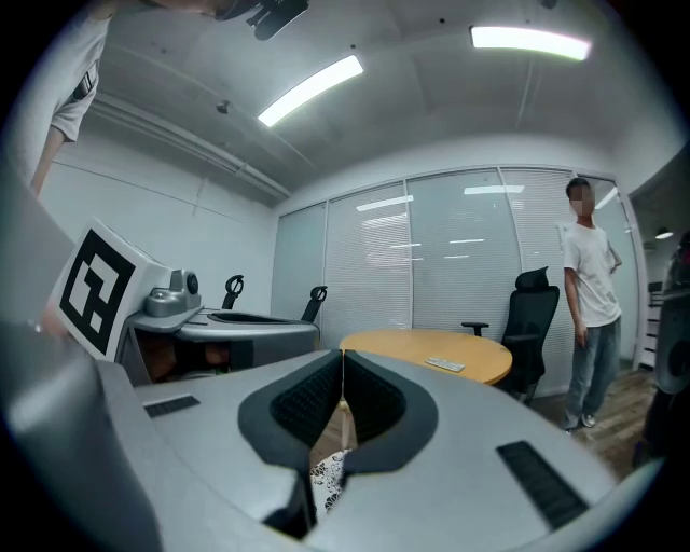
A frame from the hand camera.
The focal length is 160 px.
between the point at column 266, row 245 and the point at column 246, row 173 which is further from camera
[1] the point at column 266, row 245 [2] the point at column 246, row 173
1
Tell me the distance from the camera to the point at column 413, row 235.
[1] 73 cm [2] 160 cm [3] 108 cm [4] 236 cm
2
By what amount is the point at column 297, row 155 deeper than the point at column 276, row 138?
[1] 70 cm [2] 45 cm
2
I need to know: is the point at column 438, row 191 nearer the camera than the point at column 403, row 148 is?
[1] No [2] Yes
2
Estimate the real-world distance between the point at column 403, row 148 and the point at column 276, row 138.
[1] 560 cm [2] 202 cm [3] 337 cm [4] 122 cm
2
